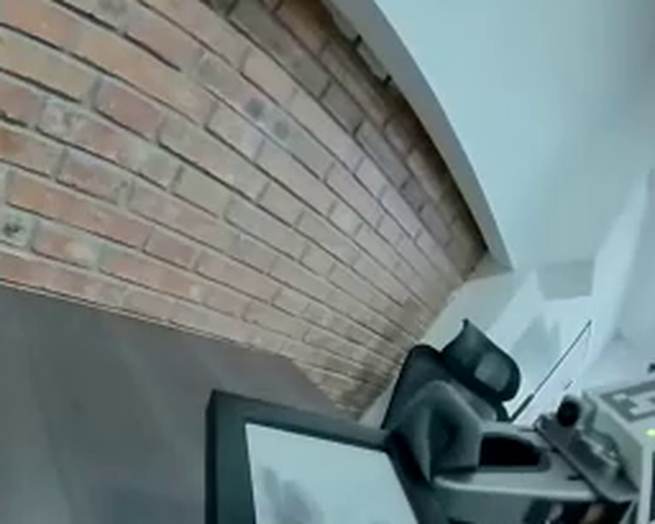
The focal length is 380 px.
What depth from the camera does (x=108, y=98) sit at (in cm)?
55.8

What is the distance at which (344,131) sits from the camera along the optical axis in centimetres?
90.4

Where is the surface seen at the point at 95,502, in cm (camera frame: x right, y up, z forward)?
(-20.4, -20.1, 25.3)

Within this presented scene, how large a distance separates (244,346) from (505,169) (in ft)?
2.845

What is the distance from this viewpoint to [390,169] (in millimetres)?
1056

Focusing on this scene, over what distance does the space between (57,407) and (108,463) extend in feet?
0.313

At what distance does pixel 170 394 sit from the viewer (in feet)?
1.677

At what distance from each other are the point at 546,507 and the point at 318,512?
0.148 meters

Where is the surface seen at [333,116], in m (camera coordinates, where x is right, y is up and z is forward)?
(0.018, 0.309, 0.870)

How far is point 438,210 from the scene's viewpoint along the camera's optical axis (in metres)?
1.283

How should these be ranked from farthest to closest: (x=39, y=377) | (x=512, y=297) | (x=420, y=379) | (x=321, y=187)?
(x=512, y=297), (x=420, y=379), (x=321, y=187), (x=39, y=377)

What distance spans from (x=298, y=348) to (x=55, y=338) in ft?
2.383

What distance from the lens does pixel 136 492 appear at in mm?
297

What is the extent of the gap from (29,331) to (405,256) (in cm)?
105.7

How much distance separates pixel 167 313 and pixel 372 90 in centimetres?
65.7

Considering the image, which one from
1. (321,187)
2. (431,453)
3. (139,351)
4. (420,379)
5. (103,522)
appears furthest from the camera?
(420,379)

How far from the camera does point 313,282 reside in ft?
3.398

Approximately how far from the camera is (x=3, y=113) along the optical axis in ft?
1.502

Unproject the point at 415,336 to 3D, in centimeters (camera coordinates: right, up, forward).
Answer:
(36.1, -28.4, 157.5)

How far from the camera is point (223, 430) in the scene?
5.56 inches

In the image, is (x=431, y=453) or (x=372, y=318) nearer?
(x=431, y=453)

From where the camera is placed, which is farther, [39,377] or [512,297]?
[512,297]

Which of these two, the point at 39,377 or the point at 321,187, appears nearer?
the point at 39,377
